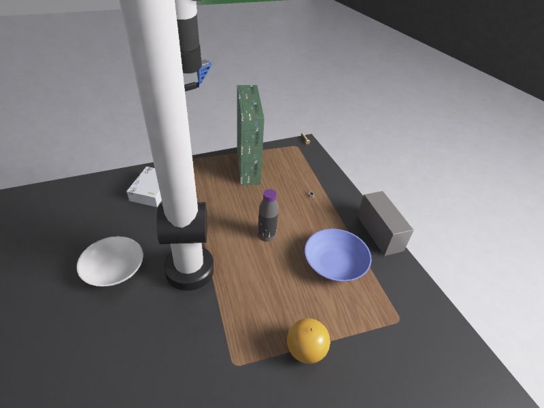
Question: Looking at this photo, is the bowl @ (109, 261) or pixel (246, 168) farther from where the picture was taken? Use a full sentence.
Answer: Ranking the bowl @ (109, 261) and pixel (246, 168) by depth, the farther comes out as pixel (246, 168).

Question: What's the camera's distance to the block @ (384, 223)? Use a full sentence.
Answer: The block @ (384, 223) lies at roughly 91.3 cm from the camera.

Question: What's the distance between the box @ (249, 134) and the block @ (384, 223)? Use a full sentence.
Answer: The distance of the box @ (249, 134) from the block @ (384, 223) is about 40.2 cm.

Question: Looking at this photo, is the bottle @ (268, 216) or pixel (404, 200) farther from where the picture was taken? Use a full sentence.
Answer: Comparing the bottle @ (268, 216) with pixel (404, 200), the object at greater depth is pixel (404, 200).

